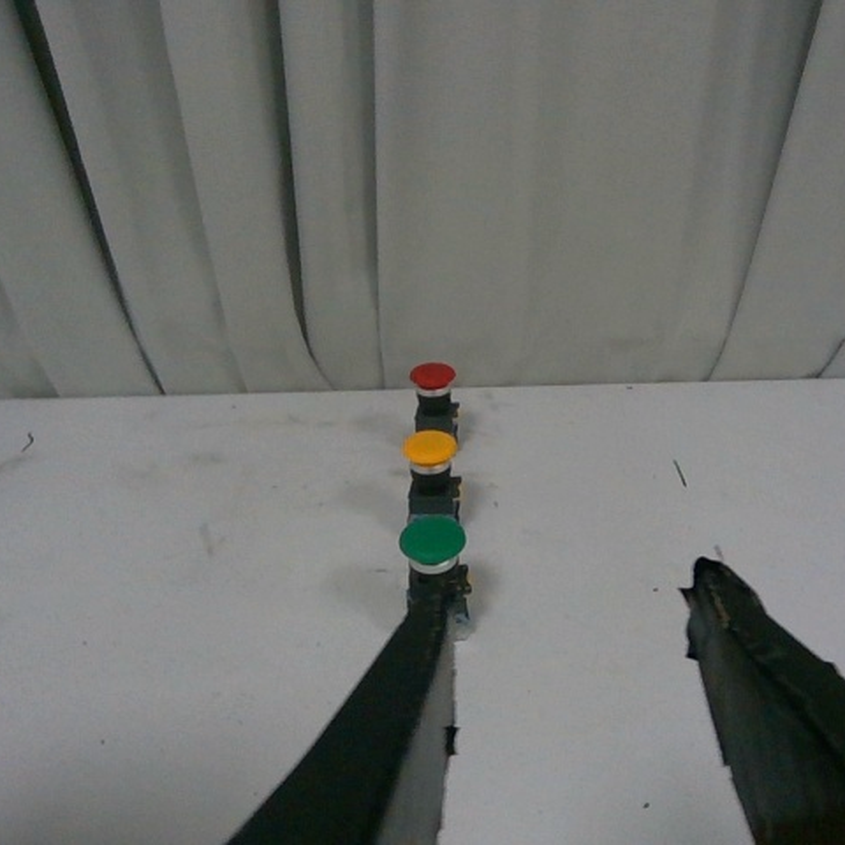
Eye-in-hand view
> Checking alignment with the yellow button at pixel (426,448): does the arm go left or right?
left
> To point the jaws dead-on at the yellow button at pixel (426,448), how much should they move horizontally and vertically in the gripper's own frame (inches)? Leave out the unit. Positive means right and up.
(-2.0, -7.2)
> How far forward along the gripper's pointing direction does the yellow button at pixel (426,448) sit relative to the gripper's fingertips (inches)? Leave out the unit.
13.3
